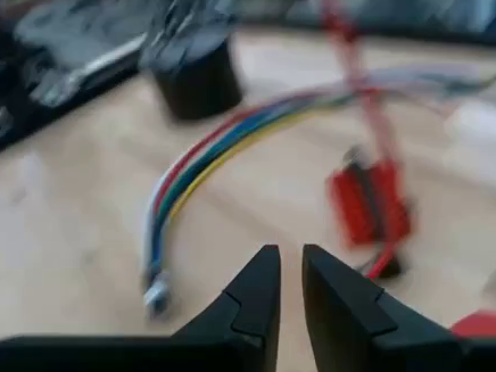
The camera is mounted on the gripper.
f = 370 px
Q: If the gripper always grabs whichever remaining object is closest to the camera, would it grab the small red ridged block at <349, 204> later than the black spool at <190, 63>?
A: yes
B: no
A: B
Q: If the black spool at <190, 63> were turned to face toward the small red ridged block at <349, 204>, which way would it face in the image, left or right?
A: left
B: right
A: B
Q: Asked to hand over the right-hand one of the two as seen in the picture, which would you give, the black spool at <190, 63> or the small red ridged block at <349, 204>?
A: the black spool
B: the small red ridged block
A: B
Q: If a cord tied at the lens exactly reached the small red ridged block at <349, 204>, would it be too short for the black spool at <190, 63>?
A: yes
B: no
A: A
